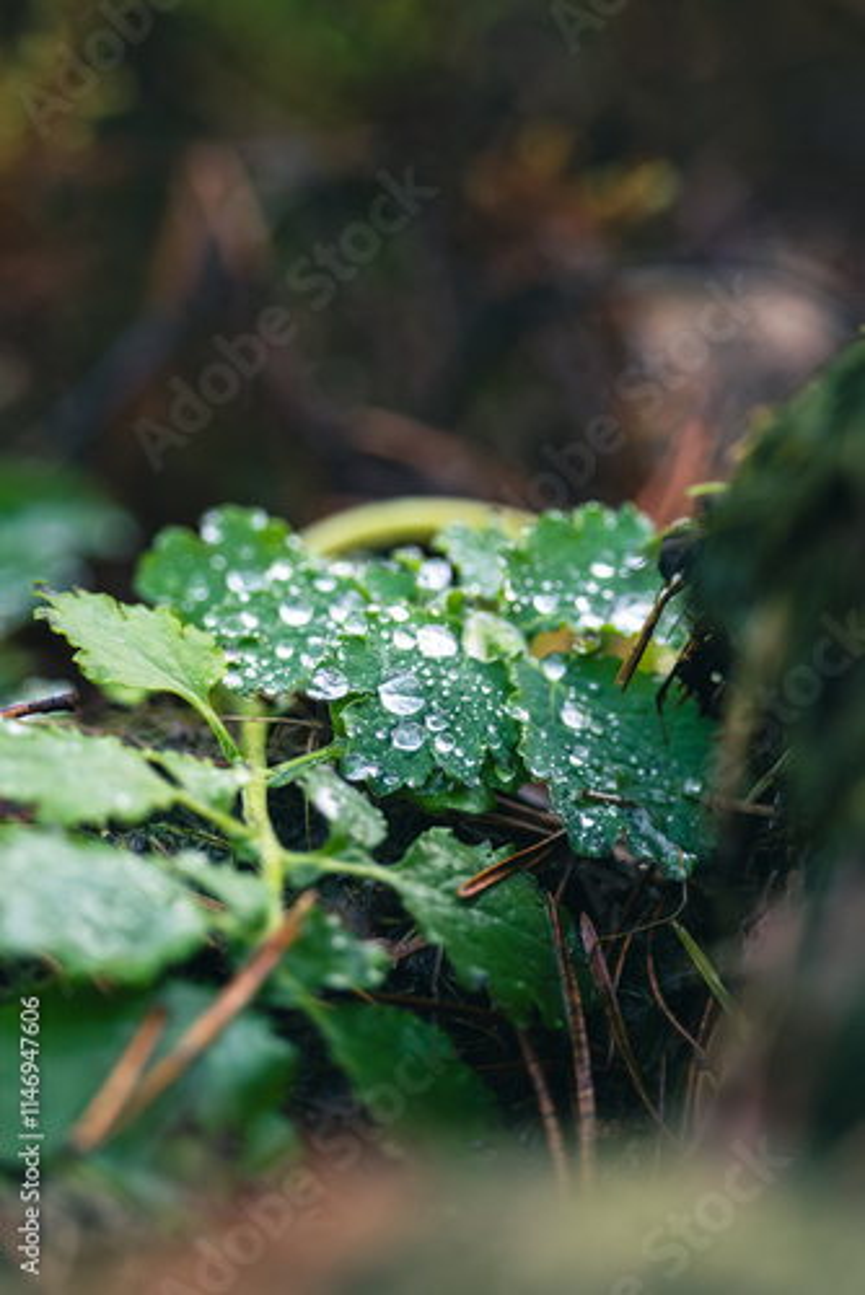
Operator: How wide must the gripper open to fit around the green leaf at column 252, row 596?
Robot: 31 millimeters
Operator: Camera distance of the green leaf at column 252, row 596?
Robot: 223 millimeters
